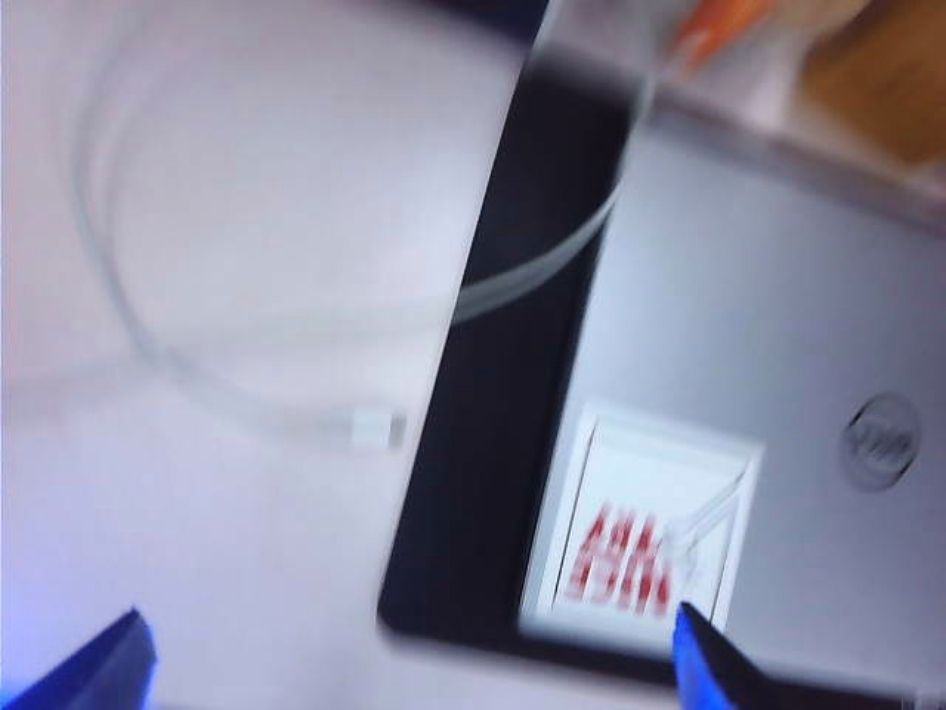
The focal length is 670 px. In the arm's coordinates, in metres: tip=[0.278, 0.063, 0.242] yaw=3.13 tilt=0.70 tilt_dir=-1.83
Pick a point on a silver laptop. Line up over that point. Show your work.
Silver laptop: pixel (784, 339)
Spot straight below the gripper: (370, 492)
Gap right in the picture ≈ 0.195 m
Gap up in the picture ≈ 0.075 m
Picture right, in the arm's axes = (cos(yaw), sin(yaw)) = (cos(3.13), sin(3.13)) = (-1.000, 0.012)
Picture up, in the arm's axes = (-sin(yaw), cos(yaw)) = (-0.012, -1.000)
Move = gap right × picture right + gap up × picture up = 0.195 × (-1.000, 0.012) + 0.075 × (-0.012, -1.000) = (-0.196, -0.073) m
Target = tip + move = (0.278, 0.063) + (-0.196, -0.073) = (0.082, -0.010) m
Distance to move = √((-0.196)² + (-0.073)²) = 0.209 m
Lined up already (within 0.02 m)? 0.209 ≥ 0.02, so no
